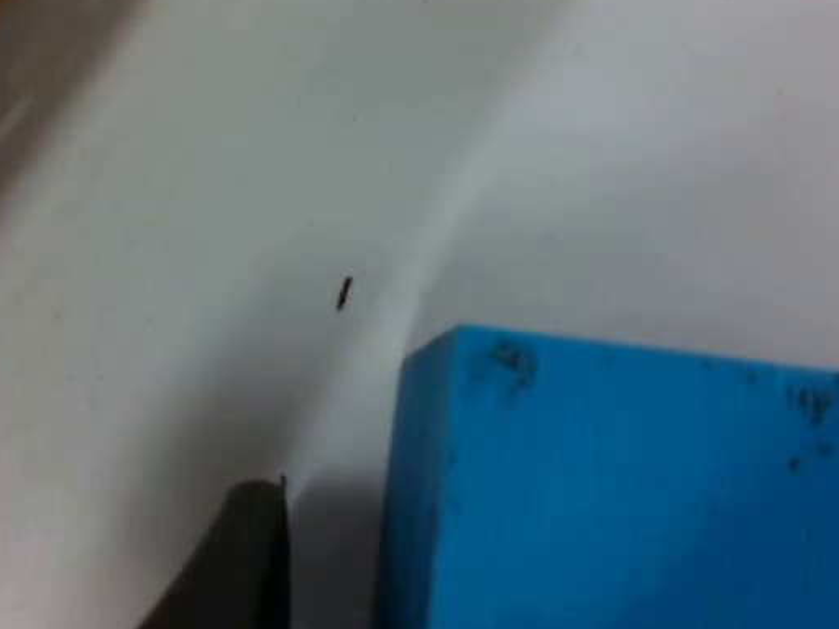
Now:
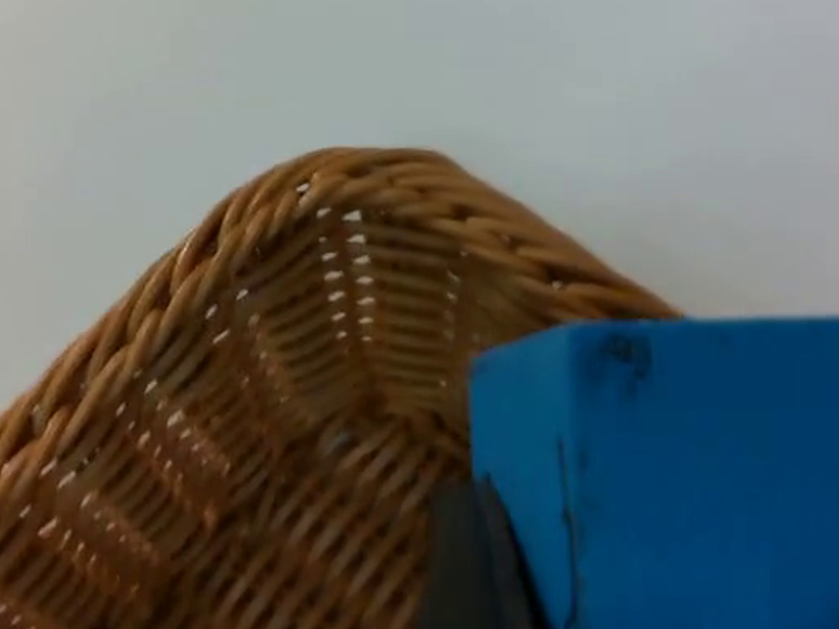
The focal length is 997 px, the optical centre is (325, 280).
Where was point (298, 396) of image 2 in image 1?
out of view
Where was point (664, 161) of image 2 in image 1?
out of view
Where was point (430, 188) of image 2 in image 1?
out of view
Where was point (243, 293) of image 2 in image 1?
out of view
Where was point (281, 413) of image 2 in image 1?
out of view
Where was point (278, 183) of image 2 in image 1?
out of view
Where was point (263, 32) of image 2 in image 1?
out of view
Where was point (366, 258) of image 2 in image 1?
out of view
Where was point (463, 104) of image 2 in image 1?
out of view
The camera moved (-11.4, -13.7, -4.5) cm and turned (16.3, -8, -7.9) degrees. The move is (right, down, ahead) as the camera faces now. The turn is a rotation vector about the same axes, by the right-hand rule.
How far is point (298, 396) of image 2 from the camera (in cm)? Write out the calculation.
In image 1: out of view, so can't triangulate
Depth by eye ≈ 22.3 cm
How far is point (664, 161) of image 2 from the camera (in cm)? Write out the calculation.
In image 1: out of view, so can't triangulate
Depth by eye ≈ 27.1 cm
